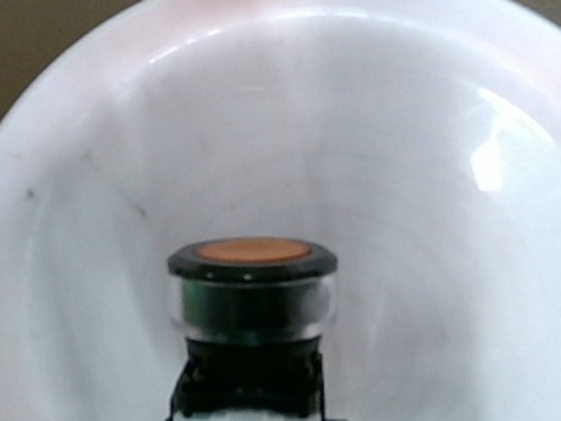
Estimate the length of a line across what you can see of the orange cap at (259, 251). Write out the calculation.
Actual size ≈ 2.5 cm
Opposite edges: (194, 251), (312, 251)
Size in the image = 312 − 194 = 118 px
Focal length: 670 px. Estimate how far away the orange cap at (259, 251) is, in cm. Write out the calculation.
Distance = focal length × actual size / size in the image = 670 × 2.5 / 118 = 14.2 cm
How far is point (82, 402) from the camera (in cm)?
18.0
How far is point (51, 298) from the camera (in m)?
0.172
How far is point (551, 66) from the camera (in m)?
0.140
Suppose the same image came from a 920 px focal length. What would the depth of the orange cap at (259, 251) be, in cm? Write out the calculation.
Distance = focal length × actual size / size in the image = 920 × 2.5 / 118 = 19.5 cm
